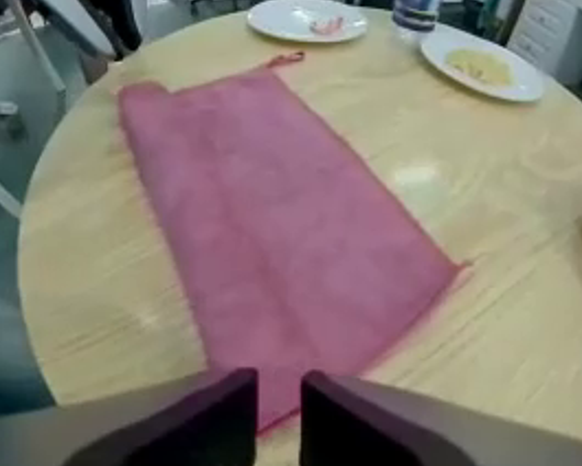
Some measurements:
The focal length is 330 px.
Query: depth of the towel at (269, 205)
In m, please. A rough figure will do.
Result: 0.21 m
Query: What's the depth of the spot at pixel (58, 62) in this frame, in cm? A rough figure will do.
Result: 178 cm
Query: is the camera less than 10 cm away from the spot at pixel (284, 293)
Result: No
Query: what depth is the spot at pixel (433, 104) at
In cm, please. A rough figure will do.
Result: 29 cm
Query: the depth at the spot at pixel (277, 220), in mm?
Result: 208 mm
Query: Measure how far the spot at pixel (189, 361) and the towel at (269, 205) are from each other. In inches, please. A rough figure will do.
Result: 4 in
